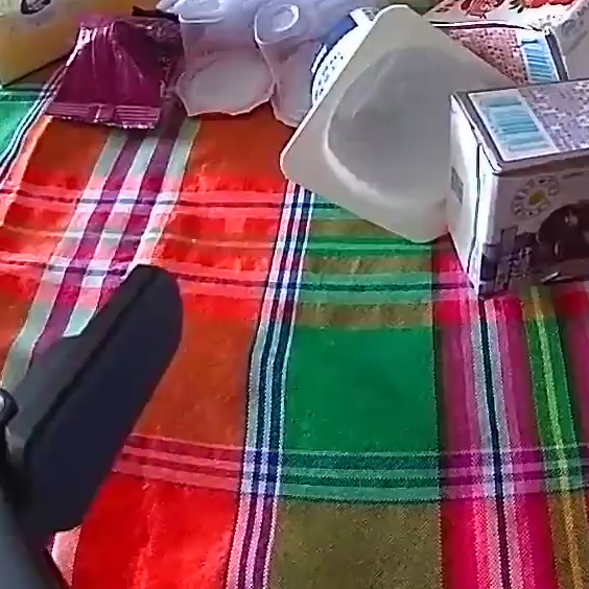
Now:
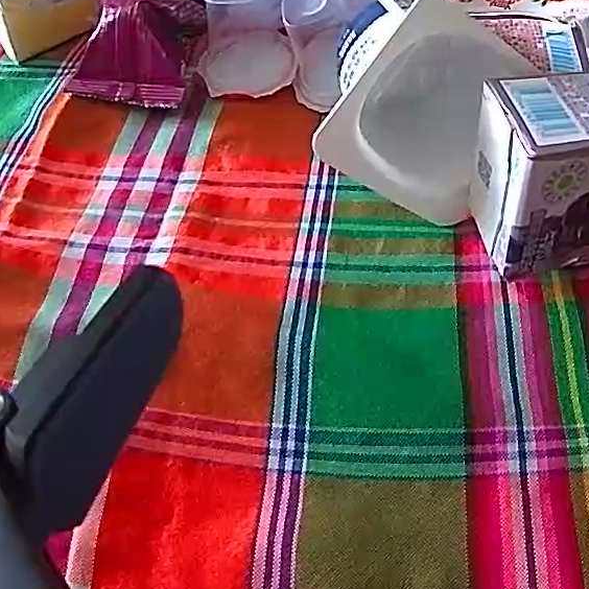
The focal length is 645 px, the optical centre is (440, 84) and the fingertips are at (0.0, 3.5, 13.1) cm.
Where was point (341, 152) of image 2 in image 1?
[310, 171]
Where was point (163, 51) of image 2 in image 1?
[140, 72]
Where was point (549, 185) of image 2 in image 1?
[519, 201]
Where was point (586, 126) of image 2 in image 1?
[556, 139]
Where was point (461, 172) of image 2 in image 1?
[436, 188]
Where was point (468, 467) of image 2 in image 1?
[442, 491]
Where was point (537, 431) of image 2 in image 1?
[513, 454]
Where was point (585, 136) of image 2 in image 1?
[554, 149]
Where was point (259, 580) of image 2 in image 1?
out of view
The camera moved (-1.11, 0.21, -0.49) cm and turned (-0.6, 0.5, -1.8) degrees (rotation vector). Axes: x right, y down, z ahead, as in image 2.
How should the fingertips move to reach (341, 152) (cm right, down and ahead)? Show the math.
Same point in image 1: (310, 171)
Lens distortion: small
Without the rotation = (310, 171) rotated by (0.6, -0.5, 1.8) degrees = (302, 160)
Parallax in x = 302 - 341 = -39 px
Pixels from centre = 302 - 440 = -138 px
Depth = (focal length × move right - pixels from centre × move ahead) / parallax = (645 × (-1.11) - (-138) × (-0.49)) / (-39) = (-715.95 - 67.62) / (-39) = -783.57 / (-39) = 20.1 cm
Right of the camera = (x - centre x) × depth / focal length = (341 - 440) × 20.1 / 645 = -3.1 cm
Down from the camera = (y - centre y) × depth / focal length = (152 - 84) × 20.1 / 645 = 2.1 cm
From the fingertips = (right, down, depth) - fingertips = (-3.1, 2.1, 20.1) - (0.0, 3.5, 13.1) = (-3.1, -1.4, 7.0) cm
Is that point where the fingertips would close? no
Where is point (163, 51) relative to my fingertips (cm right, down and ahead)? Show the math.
Same point in image 1: (140, 72)
Lens distortion: too large to triangulate
Estimated depth ≈ 24.8 cm
Right of the camera ≈ -11.4 cm
Down from the camera ≈ -1.3 cm
From the fingertips = (right, down, depth) - fingertips = (-11.4, -1.3, 24.8) - (0.0, 3.5, 13.1) = (-11.4, -4.8, 11.7) cm
Is that point where the fingertips would close? no
